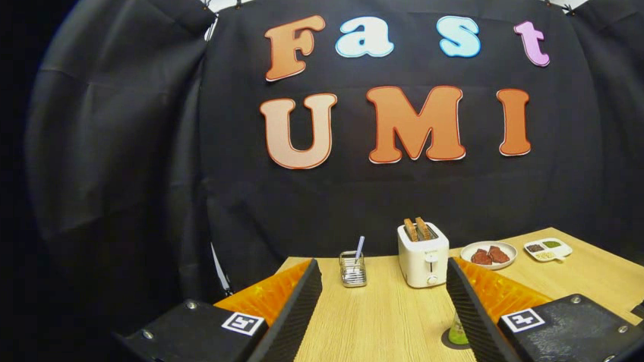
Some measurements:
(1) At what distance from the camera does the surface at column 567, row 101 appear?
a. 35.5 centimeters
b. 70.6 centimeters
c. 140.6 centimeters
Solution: b
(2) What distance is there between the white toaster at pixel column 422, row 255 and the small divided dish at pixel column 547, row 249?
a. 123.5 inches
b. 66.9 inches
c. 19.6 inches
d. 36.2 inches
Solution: c
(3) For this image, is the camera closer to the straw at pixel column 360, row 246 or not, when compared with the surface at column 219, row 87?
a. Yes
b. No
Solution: a
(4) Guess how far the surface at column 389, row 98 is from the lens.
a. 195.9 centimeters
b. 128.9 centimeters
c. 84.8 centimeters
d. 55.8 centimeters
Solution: c
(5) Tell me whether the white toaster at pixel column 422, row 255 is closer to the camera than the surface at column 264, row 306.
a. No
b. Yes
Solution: a
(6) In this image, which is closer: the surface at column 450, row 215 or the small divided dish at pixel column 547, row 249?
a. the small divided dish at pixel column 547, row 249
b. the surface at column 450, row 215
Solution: a
